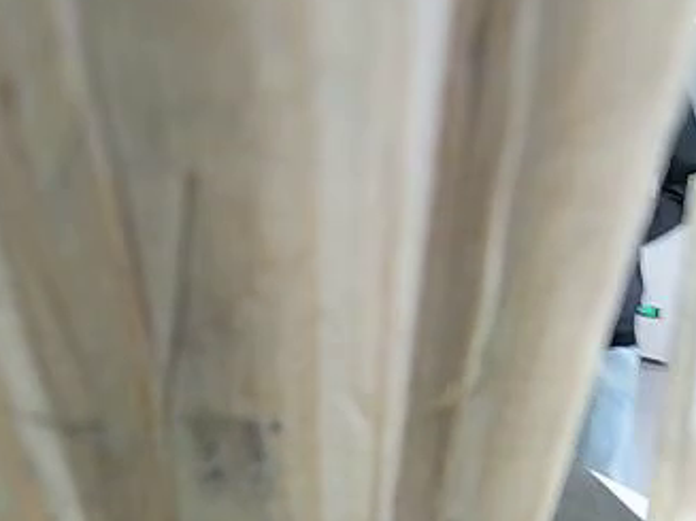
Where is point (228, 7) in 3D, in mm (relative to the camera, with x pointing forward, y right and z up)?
(37, -7, 14)

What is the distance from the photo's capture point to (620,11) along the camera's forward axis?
0.044 meters

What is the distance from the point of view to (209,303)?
1.68 inches

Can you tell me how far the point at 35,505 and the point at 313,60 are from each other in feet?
0.126

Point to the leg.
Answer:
[203, 286]

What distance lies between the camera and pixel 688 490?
250 millimetres

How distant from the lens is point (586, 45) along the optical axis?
0.143 feet

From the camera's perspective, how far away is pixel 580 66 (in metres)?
0.044

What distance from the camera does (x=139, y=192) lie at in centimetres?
4.0

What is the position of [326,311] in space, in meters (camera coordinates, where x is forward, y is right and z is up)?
(0.045, -0.001, -0.004)

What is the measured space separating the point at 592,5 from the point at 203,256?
1.08 inches

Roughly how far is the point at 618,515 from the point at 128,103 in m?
0.060

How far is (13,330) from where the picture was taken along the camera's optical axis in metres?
0.041

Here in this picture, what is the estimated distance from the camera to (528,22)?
42mm
